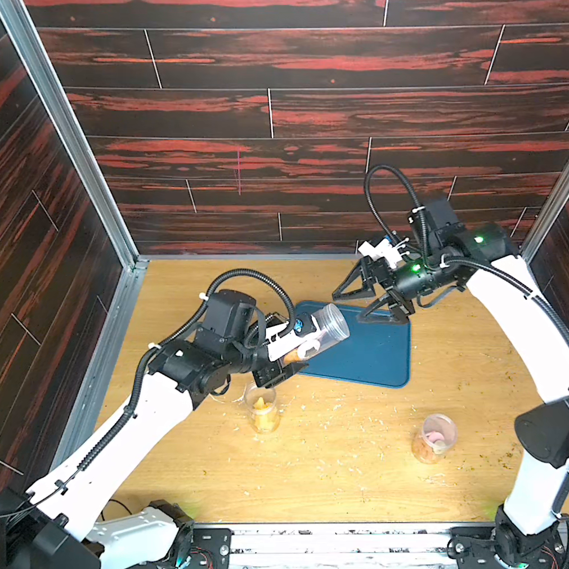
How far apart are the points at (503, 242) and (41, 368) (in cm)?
89.8
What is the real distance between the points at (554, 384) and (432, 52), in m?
0.671
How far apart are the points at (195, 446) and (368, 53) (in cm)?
87.8
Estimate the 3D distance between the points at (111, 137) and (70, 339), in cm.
48.1
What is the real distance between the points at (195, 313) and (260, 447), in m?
0.421
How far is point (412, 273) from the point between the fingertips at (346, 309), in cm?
13.4
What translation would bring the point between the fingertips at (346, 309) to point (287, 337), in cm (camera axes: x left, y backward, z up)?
9.8, 8.5, -4.1
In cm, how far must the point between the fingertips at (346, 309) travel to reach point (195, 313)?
26.0
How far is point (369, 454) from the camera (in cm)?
86.8
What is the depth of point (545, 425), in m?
0.490
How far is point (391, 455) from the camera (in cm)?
86.3
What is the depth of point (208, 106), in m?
0.890
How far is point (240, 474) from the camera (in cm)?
84.4
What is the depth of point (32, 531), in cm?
44.0
